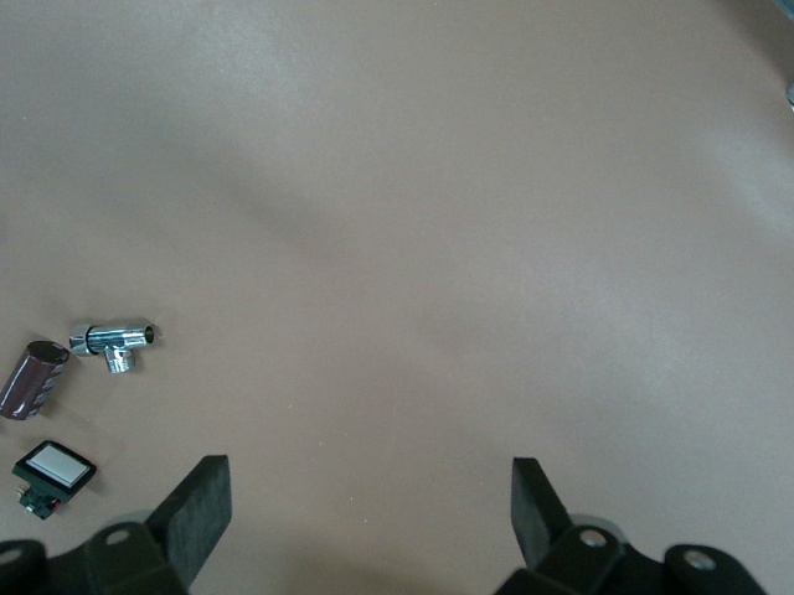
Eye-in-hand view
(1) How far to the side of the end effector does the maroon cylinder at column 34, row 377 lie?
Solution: 282 mm to the left or so.
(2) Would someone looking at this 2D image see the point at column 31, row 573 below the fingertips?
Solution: Yes.
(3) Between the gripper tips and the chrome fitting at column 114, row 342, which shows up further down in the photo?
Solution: The gripper tips are further down in the photo.
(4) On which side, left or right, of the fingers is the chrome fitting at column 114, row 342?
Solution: Left, no doubt.
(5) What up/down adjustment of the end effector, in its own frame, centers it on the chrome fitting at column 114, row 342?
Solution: The chrome fitting at column 114, row 342 is 12 mm up.
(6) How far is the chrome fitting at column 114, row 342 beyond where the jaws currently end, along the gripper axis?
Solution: 215 mm forward.
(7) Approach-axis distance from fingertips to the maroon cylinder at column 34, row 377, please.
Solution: Something like 214 mm.
